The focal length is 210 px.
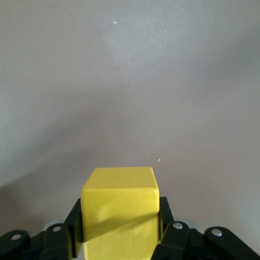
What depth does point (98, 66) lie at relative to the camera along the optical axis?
1.250ft

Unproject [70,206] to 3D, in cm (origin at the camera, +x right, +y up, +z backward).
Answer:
(-12.6, -16.2, -44.8)

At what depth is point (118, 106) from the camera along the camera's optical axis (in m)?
0.403

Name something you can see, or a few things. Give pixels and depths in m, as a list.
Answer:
- yellow block (119,208): 0.128 m

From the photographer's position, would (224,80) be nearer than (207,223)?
Yes

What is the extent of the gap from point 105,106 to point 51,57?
127mm

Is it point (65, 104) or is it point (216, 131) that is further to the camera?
point (216, 131)

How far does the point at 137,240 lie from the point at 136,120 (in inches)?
11.67

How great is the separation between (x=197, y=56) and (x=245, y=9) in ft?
0.391

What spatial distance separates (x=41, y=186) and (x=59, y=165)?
0.062 metres

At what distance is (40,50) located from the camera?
14.39 inches

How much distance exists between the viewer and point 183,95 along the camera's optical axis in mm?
408

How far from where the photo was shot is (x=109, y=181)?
0.142m

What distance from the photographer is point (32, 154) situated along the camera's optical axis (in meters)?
0.411

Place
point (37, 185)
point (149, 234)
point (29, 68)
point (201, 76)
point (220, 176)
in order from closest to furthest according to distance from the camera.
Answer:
point (149, 234) → point (29, 68) → point (201, 76) → point (37, 185) → point (220, 176)

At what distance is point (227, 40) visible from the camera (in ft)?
1.273

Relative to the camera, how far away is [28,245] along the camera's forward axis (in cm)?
10.7

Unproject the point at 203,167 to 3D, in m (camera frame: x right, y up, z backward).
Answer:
(0.162, -0.082, -0.453)
